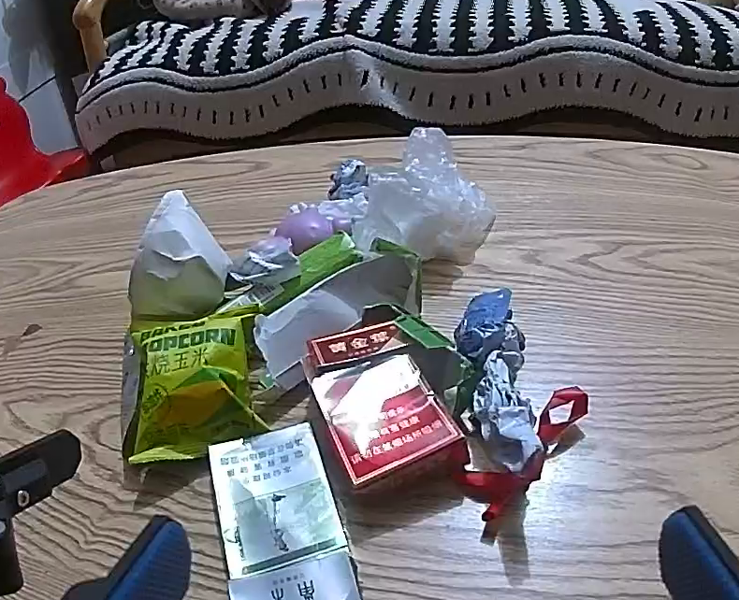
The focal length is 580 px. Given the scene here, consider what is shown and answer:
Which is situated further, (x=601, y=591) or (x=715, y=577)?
(x=601, y=591)

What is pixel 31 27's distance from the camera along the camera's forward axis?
52.79 inches

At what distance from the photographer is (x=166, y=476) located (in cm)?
28.2

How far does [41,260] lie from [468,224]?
40.8cm

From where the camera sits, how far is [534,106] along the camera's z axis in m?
0.902

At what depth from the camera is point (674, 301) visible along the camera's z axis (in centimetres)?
32.8

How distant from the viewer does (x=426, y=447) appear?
0.800ft

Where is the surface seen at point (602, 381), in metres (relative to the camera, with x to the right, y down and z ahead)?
(0.125, 0.043, 0.288)

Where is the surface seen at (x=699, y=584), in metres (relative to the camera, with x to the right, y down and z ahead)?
(0.060, 0.051, 0.083)

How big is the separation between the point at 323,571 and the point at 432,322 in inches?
6.74

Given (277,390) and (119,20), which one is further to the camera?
(119,20)

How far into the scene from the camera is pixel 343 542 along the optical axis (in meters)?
0.226

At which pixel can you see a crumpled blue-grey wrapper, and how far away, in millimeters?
(498, 364), 270 millimeters

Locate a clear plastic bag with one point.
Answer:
(423, 206)

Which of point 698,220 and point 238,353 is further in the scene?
point 698,220

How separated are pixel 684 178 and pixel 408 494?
15.04 inches

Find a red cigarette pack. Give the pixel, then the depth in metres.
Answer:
(385,411), 0.262 metres

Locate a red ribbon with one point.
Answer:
(509, 486)

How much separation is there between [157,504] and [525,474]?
184 mm

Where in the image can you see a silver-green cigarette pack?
[282, 514]

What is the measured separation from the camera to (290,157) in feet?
1.846

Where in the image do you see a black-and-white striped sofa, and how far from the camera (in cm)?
(488,28), 87.8 cm

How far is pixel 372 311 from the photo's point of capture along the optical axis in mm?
313
